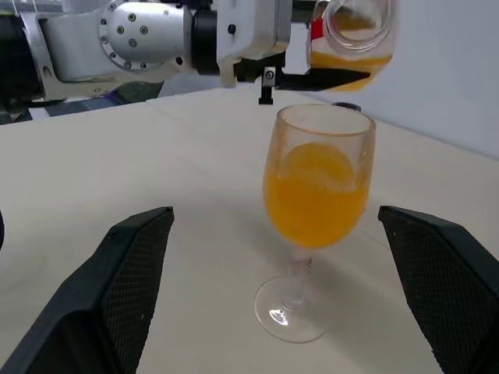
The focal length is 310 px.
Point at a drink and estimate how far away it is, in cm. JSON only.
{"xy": [314, 192], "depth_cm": 17.2}
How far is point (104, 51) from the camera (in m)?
0.227
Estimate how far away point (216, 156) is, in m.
0.516
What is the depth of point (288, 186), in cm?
17.9
